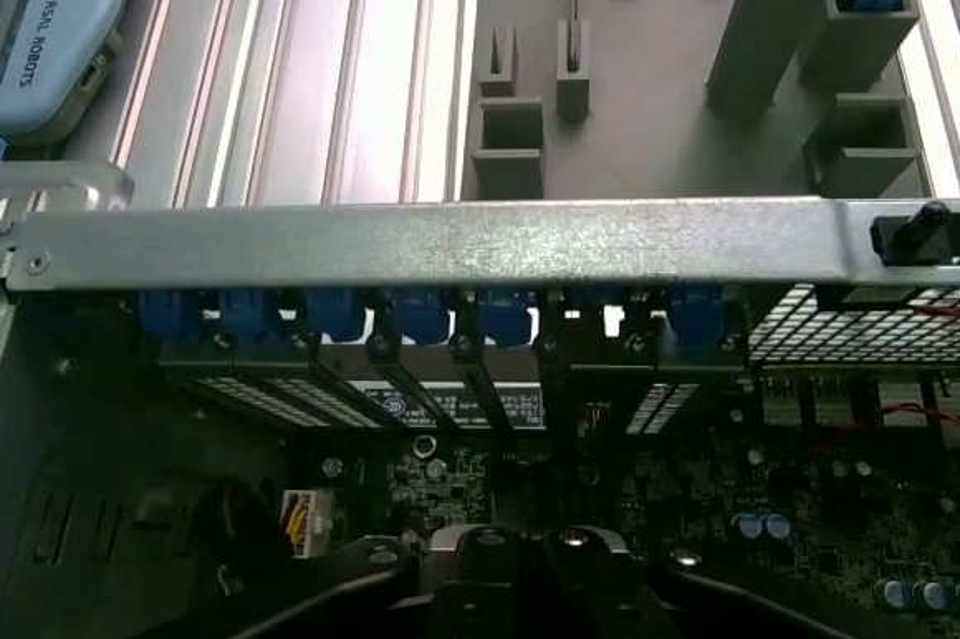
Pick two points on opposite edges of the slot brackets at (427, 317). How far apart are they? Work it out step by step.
True size ~ 1.2 cm
Endpoints: (394, 317), (449, 317)
Apparent size = 449 - 394 = 55 px
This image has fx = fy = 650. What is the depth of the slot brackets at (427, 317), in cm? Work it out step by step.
Distance from the camera = focal length * true size / apparent size = 650 * 1.2 / 55 = 14.2 cm
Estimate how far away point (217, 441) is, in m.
0.204
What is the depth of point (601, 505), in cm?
24.1
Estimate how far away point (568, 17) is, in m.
0.341
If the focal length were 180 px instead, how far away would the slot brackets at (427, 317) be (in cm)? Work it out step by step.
Distance from the camera = focal length * true size / apparent size = 180 * 1.2 / 55 = 3.9 cm
